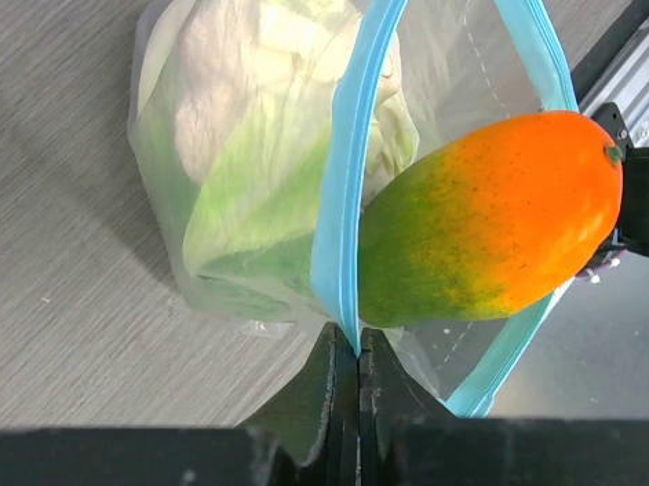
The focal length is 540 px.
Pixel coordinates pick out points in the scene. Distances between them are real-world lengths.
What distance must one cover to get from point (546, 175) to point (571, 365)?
47.9 centimetres

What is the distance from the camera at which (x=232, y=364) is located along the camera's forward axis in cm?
38.2

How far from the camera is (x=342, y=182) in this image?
0.121 metres

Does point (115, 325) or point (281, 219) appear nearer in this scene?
point (281, 219)

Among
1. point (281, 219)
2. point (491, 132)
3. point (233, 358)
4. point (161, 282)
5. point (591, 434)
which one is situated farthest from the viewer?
point (233, 358)

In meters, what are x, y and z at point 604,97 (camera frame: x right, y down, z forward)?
(0.283, -0.148, 0.530)

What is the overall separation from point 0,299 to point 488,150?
280mm

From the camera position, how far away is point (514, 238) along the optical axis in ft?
0.521

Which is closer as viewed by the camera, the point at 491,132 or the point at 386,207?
the point at 491,132

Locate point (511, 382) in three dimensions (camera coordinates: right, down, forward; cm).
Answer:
(18.7, 13.9, 52.0)

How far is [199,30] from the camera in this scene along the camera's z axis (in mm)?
191

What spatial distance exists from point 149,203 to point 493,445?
33.2 centimetres

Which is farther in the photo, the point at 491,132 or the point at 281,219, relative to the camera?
the point at 281,219

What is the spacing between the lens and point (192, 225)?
19.3cm

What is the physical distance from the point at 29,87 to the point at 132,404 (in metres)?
0.197

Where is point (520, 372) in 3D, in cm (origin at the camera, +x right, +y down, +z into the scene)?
(19.6, 13.0, 52.4)

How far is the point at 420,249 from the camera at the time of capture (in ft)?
0.592

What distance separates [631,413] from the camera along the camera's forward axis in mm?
632

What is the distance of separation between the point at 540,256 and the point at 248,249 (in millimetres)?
98

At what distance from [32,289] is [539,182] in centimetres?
28.6

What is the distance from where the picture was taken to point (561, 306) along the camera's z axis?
21.31 inches

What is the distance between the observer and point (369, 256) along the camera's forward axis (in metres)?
0.202

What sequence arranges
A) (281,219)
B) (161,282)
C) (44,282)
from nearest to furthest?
(281,219), (44,282), (161,282)
